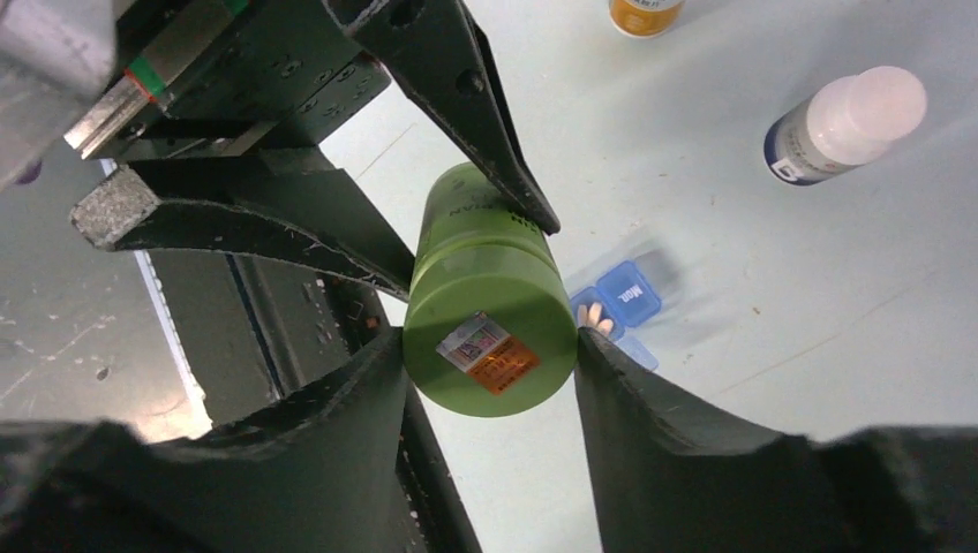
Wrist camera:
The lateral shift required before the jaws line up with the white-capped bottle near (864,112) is 19.1 cm to the right.
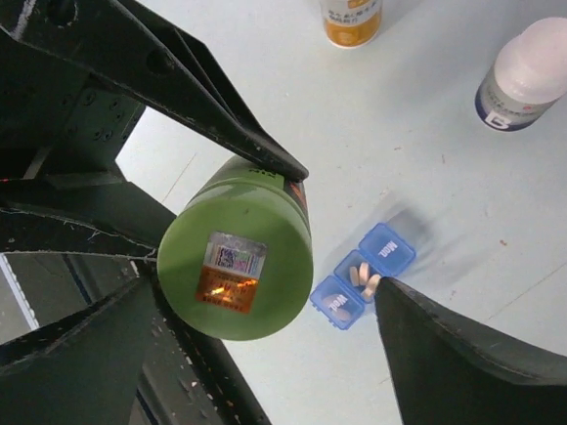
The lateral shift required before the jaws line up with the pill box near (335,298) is 5.6 cm to the right.
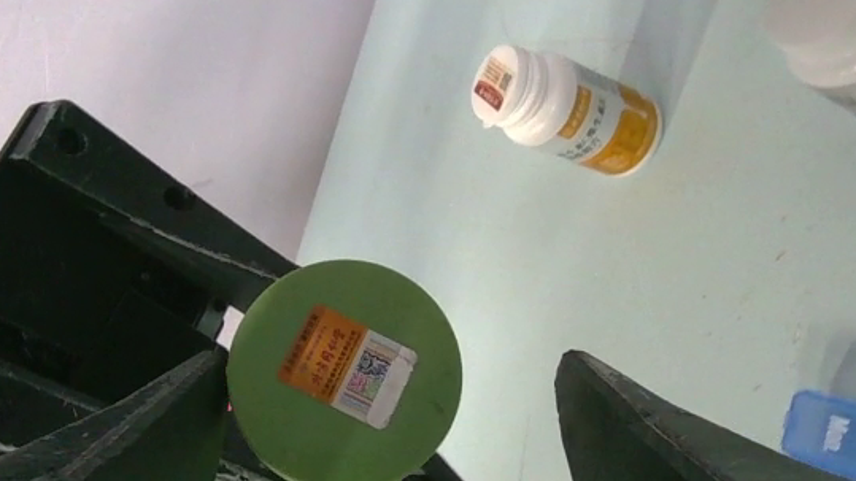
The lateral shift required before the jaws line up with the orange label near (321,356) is 1.4 cm to the left.
